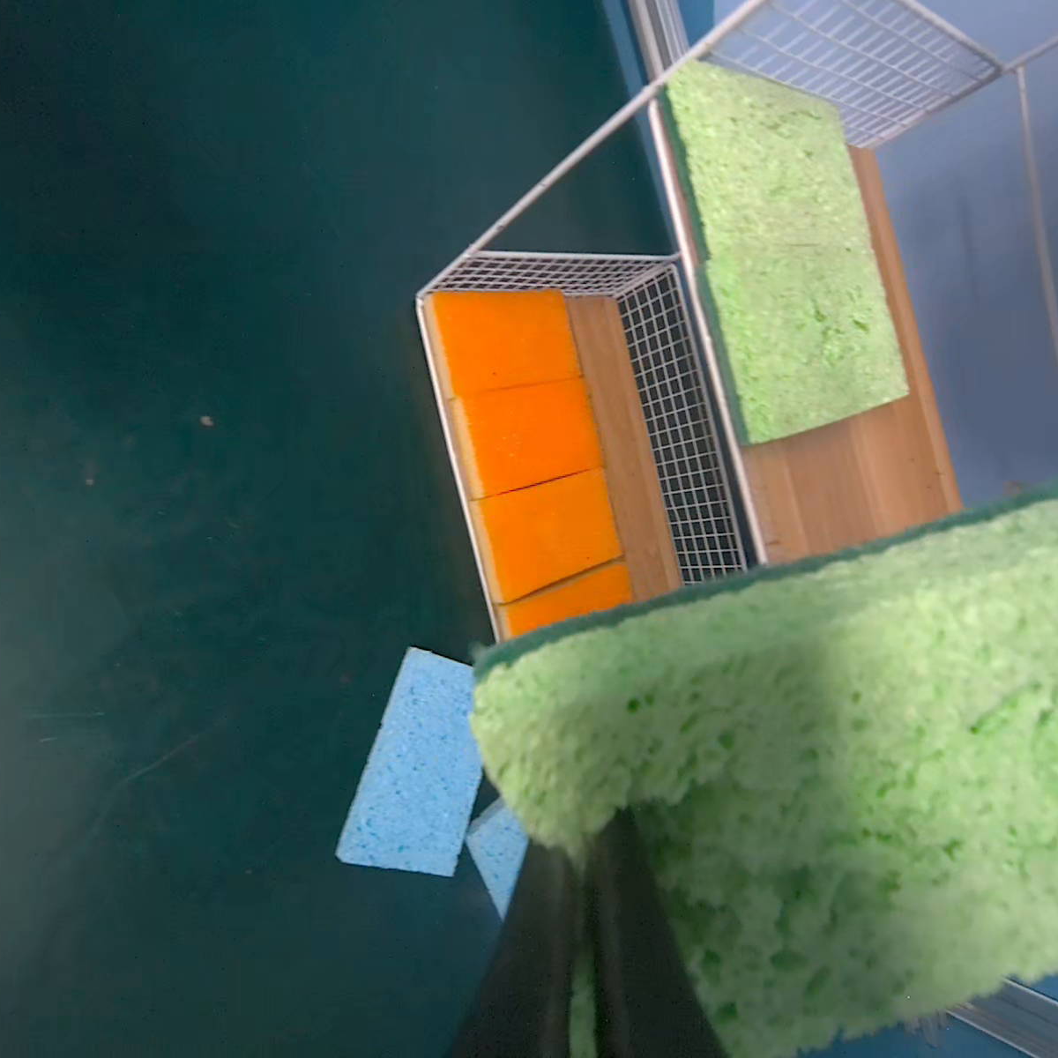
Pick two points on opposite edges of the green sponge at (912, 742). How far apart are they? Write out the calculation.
Actual size: about 7.0 cm
Endpoints: (859, 551), (983, 993)
Size in pixels = sqrt((983 - 859)^2 + (993 - 551)^2) = 459 px
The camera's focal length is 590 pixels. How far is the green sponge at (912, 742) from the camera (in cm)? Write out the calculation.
Distance from the camera = focal length * actual size / size in pixels = 590 * 7.0 / 459 = 9.0 cm
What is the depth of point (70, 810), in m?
0.293
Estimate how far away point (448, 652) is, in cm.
42.0
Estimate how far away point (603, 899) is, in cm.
7.2
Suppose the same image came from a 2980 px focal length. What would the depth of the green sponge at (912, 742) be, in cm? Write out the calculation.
Distance from the camera = focal length * actual size / size in pixels = 2980 * 7.0 / 459 = 45.4 cm
